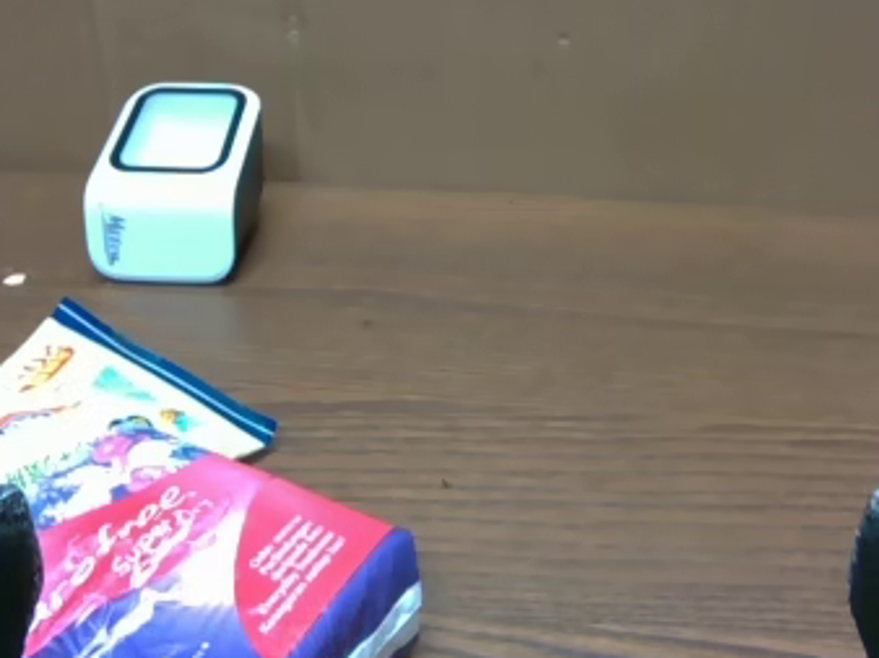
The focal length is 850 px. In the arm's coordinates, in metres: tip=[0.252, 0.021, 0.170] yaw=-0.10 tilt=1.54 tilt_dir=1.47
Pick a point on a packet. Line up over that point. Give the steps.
Packet: pixel (79, 381)
Spot straight below the gripper: below the image
Gap right in the image ≈ -0.152 m
Gap up in the image ≈ 0.218 m
Image right, in the arm's axes = (cos(yaw), sin(yaw)) = (cos(-0.10), sin(-0.10)) = (0.995, -0.100)
Image up, in the arm's axes = (-sin(yaw), cos(yaw)) = (0.100, 0.995)
Move = gap right · image right + gap up · image up = -0.152 · (0.995, -0.100) + 0.218 · (0.100, 0.995) = (-0.129, 0.232) m
Goal = tip + move = (0.252, 0.021) + (-0.129, 0.232) = (0.123, 0.253) m
Length of the move = √((-0.129)² + 0.232²) = 0.265 m
Lined up to begin with (within 0.02 m)? 0.265 ≥ 0.02, so no
